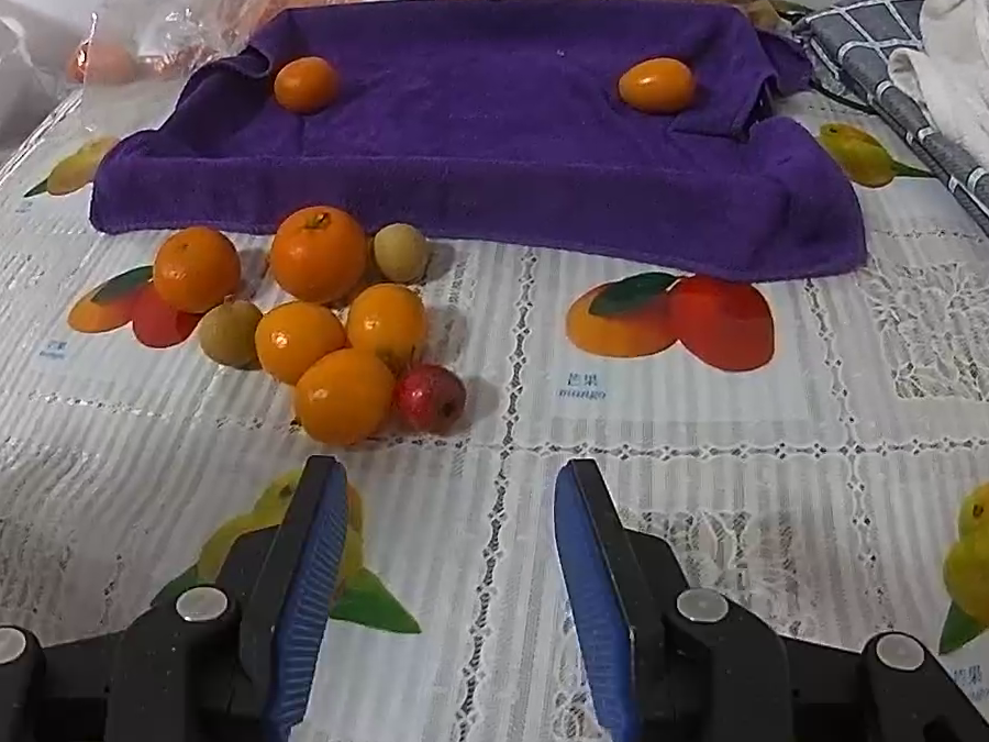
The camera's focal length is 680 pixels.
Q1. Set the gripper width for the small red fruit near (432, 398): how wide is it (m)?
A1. 0.024 m

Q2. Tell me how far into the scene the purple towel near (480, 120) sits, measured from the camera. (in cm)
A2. 37.4 cm

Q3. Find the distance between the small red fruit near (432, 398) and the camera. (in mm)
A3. 228 mm

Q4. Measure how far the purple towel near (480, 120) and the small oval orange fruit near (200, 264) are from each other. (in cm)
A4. 17.8 cm

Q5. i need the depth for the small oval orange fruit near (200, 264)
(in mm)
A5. 284 mm

